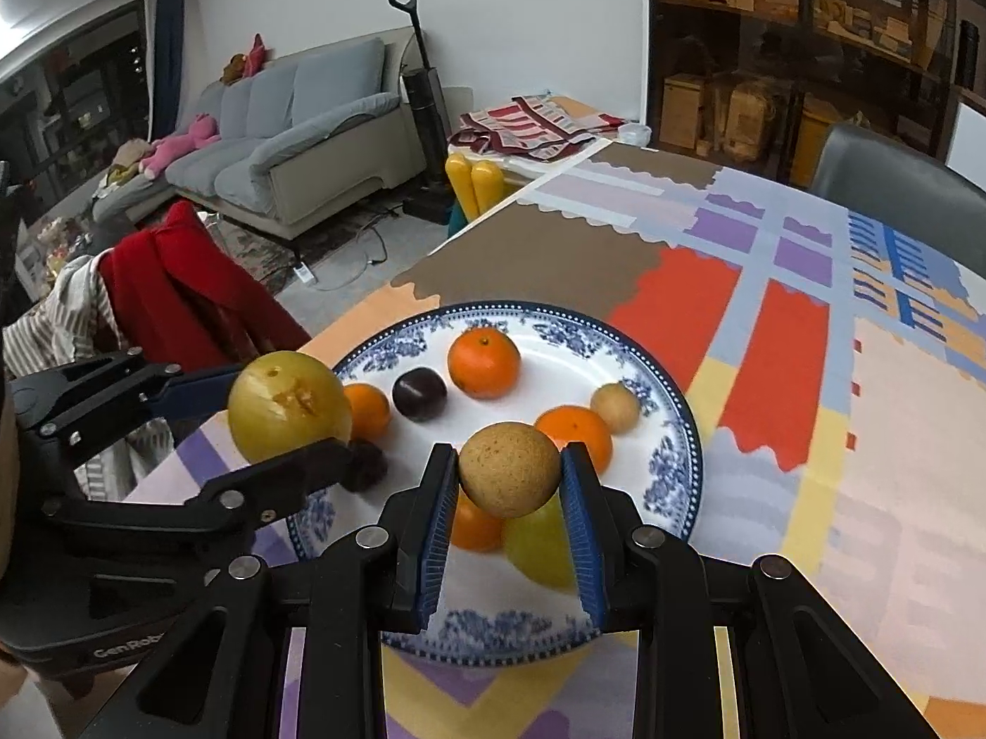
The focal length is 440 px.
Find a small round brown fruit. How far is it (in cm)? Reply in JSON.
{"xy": [507, 465], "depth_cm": 10.7}
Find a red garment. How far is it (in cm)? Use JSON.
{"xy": [183, 300], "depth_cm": 37.0}
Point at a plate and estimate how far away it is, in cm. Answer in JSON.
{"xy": [495, 618], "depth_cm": 15.3}
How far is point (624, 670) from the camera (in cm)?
13.9
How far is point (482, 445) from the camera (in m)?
0.11
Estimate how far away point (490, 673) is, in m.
0.14
